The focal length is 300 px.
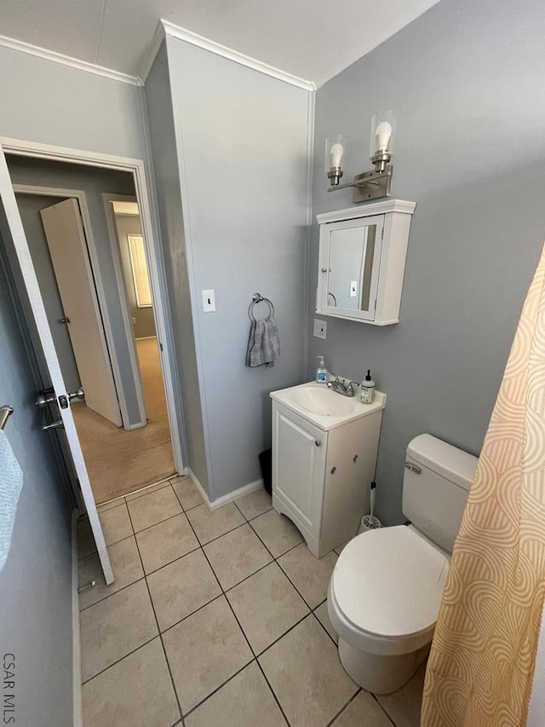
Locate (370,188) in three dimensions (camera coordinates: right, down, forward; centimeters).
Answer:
(46, -82, 140)

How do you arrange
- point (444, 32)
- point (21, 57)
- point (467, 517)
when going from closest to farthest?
point (467, 517) < point (444, 32) < point (21, 57)

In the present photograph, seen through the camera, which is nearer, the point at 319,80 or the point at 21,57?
the point at 21,57

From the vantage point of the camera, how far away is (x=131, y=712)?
41.2 inches

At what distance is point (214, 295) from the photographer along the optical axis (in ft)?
5.20

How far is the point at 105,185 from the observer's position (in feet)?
7.55

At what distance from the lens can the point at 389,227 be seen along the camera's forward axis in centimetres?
124

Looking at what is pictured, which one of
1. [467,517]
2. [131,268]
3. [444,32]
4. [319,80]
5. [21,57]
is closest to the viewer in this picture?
[467,517]

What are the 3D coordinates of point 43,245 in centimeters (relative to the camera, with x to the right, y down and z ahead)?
(-209, -108, 271)

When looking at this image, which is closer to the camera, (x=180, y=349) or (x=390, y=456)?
(x=390, y=456)

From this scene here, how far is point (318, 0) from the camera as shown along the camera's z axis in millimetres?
1070

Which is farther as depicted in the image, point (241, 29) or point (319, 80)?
point (319, 80)

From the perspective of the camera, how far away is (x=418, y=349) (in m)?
1.35

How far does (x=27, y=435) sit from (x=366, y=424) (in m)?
1.46

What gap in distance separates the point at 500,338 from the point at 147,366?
14.9 ft

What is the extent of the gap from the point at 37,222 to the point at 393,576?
3574mm

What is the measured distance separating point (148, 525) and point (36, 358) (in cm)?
116

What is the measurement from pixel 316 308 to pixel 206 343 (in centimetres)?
65

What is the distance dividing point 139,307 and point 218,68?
481cm

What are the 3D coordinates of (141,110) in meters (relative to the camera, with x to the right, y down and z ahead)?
(-0.69, -1.34, 1.57)

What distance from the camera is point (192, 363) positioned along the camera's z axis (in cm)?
170

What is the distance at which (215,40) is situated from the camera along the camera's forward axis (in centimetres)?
127

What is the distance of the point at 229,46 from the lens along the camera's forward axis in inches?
51.4
